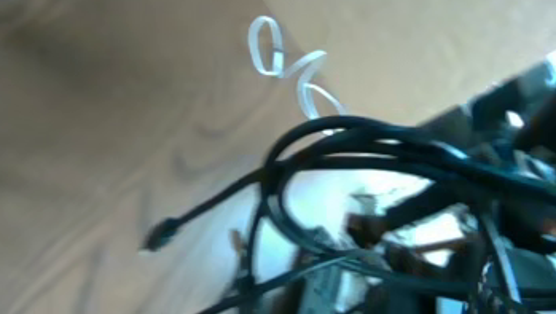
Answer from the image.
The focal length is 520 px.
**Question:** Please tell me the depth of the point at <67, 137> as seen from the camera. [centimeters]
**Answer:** ~42.7 cm

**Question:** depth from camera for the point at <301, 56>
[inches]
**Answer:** ~36.7 in

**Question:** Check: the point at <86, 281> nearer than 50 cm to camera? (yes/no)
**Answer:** Yes

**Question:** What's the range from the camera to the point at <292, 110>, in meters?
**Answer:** ~0.799 m

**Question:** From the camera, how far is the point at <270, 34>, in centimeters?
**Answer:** ~85.9 cm

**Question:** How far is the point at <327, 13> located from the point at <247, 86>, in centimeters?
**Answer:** ~26.6 cm

